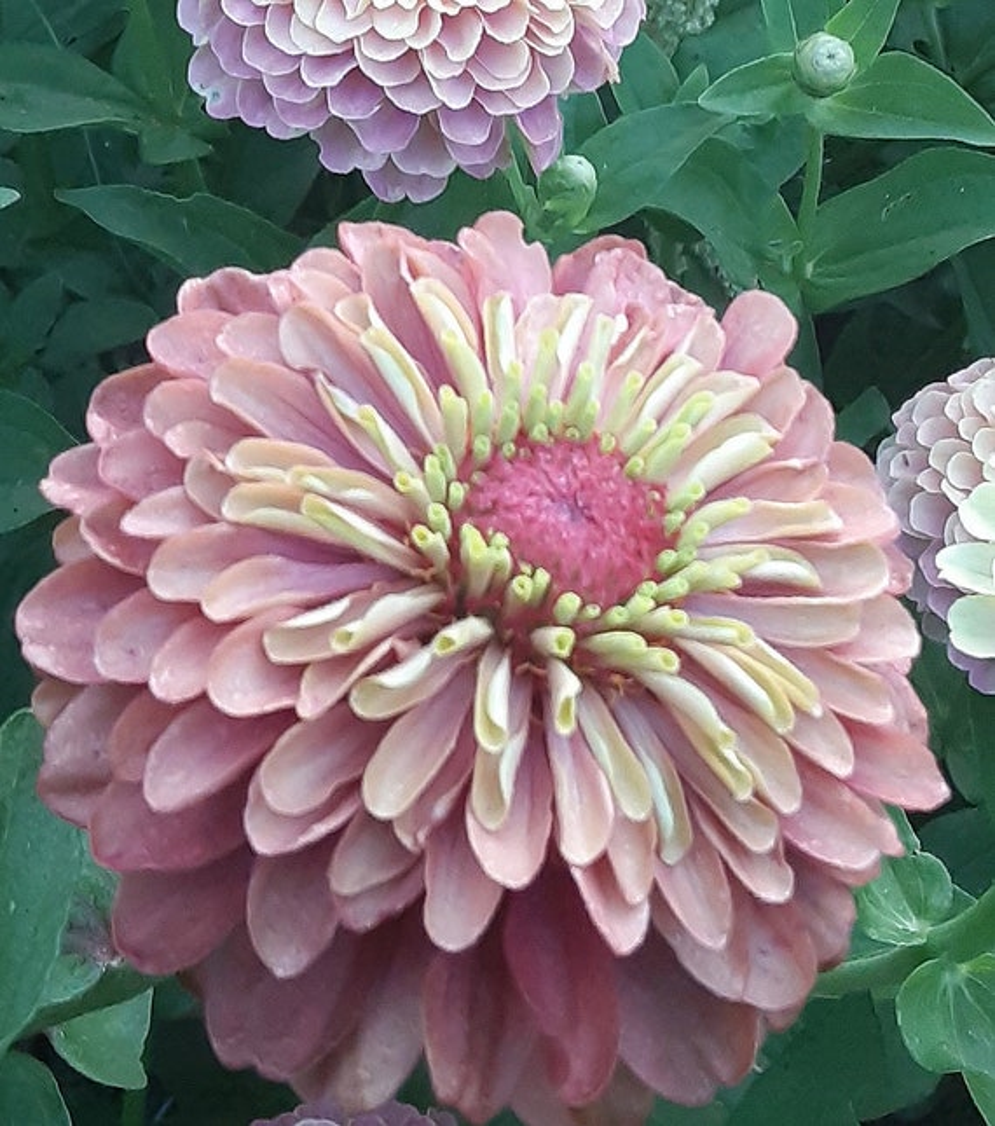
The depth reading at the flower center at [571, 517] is 24.1 cm.
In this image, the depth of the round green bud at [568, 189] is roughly 31.7 cm.
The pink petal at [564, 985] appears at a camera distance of 22.6 cm.
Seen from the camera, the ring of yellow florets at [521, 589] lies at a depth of 23.5 cm.
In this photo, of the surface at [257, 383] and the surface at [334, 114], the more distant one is the surface at [334, 114].
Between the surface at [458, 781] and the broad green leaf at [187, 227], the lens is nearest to the surface at [458, 781].
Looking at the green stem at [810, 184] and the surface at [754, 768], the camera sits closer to the surface at [754, 768].
